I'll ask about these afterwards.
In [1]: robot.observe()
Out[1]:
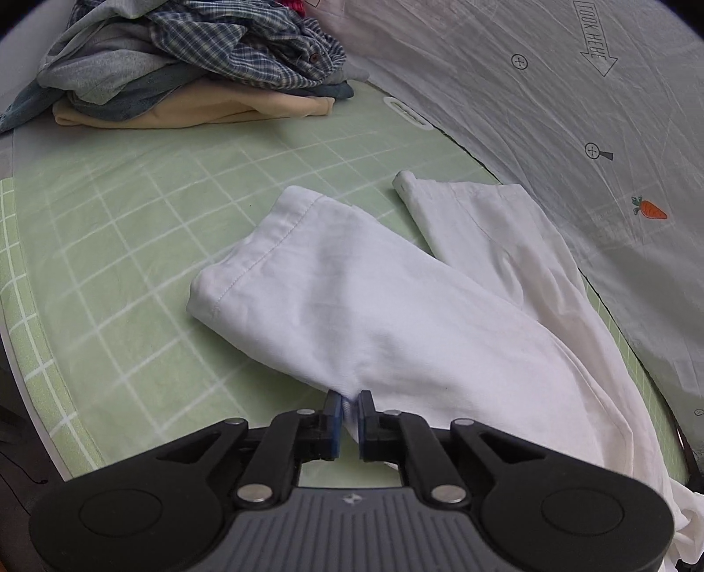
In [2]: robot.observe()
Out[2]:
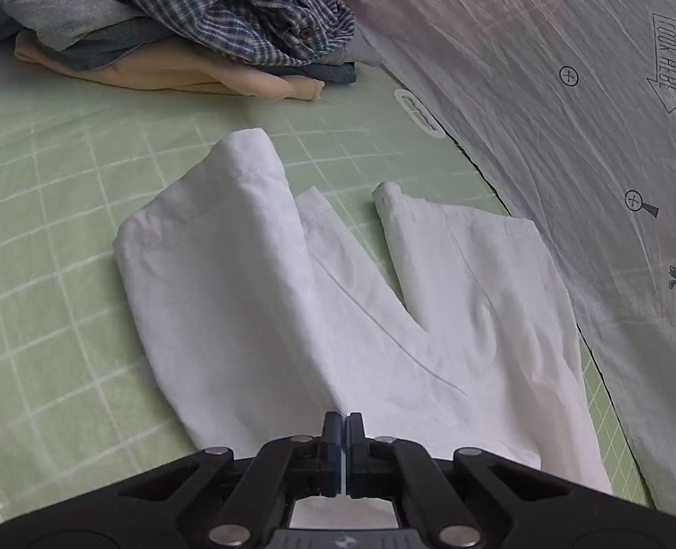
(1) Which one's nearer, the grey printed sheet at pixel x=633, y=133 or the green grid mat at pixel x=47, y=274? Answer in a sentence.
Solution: Of the green grid mat at pixel x=47, y=274 and the grey printed sheet at pixel x=633, y=133, the one nearer the lens is the green grid mat.
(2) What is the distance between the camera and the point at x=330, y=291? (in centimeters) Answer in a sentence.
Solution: The point at x=330, y=291 is at a depth of 28.1cm.
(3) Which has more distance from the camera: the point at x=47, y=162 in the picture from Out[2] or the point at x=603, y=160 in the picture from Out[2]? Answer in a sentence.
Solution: As for the point at x=603, y=160 in the picture from Out[2] and the point at x=47, y=162 in the picture from Out[2], the farther away is the point at x=603, y=160 in the picture from Out[2].
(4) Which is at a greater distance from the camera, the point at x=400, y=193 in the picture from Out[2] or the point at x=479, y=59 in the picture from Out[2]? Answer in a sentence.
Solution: Comparing the point at x=479, y=59 in the picture from Out[2] and the point at x=400, y=193 in the picture from Out[2], the more distant object is the point at x=479, y=59 in the picture from Out[2].
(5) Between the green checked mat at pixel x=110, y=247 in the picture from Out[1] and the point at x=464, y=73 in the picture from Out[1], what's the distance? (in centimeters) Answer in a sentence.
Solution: The vector from the green checked mat at pixel x=110, y=247 in the picture from Out[1] to the point at x=464, y=73 in the picture from Out[1] has a length of 56.6cm.
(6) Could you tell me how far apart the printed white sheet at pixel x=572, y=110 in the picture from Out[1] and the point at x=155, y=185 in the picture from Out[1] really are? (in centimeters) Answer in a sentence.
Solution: The 3D distance between the printed white sheet at pixel x=572, y=110 in the picture from Out[1] and the point at x=155, y=185 in the picture from Out[1] comes to 58.7cm.
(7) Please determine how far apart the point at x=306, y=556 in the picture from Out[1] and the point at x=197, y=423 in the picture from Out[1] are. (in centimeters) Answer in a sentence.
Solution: The real-world distance between the point at x=306, y=556 in the picture from Out[1] and the point at x=197, y=423 in the picture from Out[1] is approximately 14.3cm.
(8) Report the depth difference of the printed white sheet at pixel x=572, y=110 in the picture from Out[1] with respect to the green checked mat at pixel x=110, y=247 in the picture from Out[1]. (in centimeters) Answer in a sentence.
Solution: The difference in camera distance, the printed white sheet at pixel x=572, y=110 in the picture from Out[1] minus the green checked mat at pixel x=110, y=247 in the picture from Out[1], is 17.2cm.
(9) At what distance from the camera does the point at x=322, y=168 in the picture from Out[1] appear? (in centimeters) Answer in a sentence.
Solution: Measured from the camera, the point at x=322, y=168 in the picture from Out[1] is 30.0cm away.
